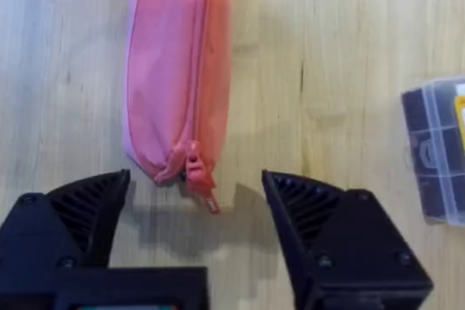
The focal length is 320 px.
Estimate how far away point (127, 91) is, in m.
0.243
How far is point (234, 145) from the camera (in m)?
0.286
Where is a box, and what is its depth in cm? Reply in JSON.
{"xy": [439, 147], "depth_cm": 28.2}
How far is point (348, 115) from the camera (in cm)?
30.6
